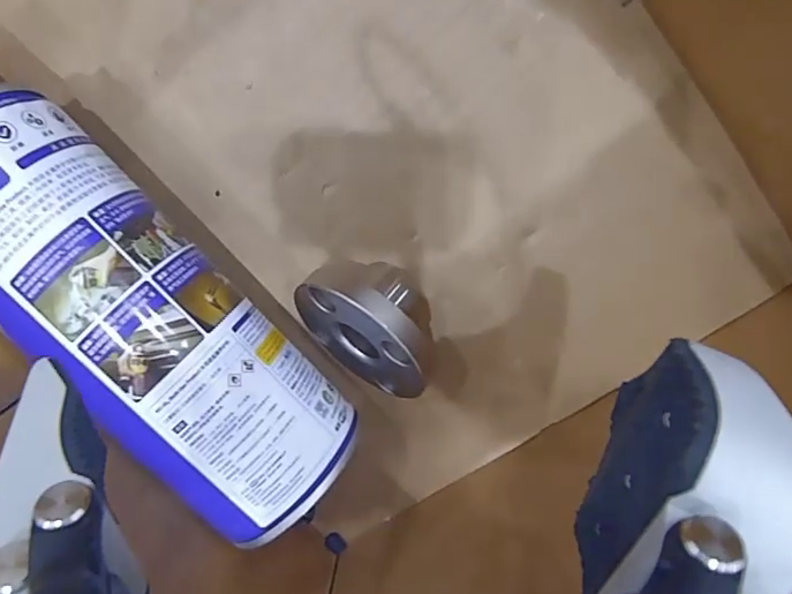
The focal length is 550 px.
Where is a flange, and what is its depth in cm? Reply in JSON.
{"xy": [366, 333], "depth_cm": 17.8}
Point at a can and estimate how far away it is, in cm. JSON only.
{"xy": [102, 290], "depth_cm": 15.6}
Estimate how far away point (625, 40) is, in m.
0.163
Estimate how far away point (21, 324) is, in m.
0.158
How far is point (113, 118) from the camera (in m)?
0.196
